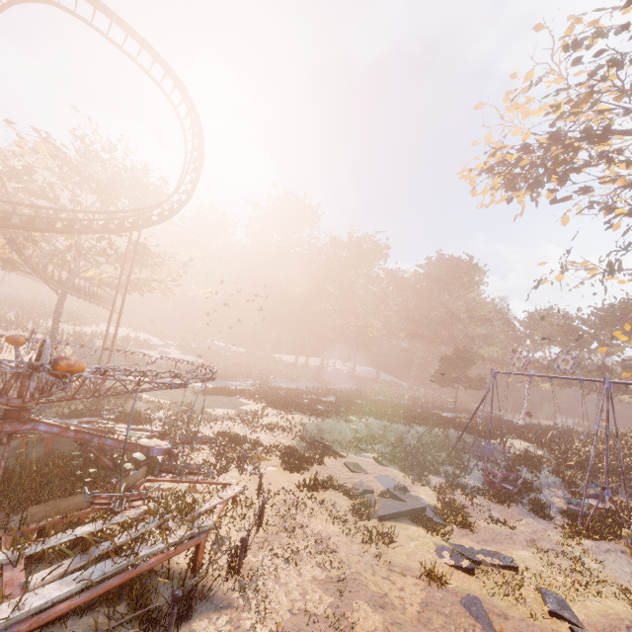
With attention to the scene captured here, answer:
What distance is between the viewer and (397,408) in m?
35.9

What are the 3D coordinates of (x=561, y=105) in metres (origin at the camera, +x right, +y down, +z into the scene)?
(14.48, -12.44, 18.64)

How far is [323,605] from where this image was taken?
6.26 m

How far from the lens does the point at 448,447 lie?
2423 cm

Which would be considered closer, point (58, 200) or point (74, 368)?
point (74, 368)

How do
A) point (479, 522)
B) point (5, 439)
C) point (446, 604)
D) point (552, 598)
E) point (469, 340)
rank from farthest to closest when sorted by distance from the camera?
point (469, 340), point (5, 439), point (479, 522), point (552, 598), point (446, 604)

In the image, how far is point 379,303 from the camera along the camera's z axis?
7350 centimetres

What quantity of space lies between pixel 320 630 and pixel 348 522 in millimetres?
4663

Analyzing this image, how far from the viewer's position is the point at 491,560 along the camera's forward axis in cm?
936

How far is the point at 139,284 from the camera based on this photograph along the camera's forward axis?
29828mm

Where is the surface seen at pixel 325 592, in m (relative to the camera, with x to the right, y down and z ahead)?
(0.20, 5.84, 6.67)

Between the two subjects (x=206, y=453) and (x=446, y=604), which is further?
(x=206, y=453)

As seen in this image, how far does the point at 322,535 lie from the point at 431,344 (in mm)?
51954

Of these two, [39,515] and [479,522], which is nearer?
[39,515]

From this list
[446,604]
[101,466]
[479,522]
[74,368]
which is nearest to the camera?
[74,368]

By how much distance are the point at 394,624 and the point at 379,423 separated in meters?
20.4

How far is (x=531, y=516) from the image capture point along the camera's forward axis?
541 inches

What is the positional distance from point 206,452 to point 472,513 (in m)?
11.7

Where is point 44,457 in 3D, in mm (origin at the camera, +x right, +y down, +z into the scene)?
(-9181, 4800, 10703)

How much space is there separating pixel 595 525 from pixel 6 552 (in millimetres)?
19206

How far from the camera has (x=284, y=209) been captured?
6919 centimetres

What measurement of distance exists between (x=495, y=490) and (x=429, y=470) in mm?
3435

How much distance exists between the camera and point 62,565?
537 cm
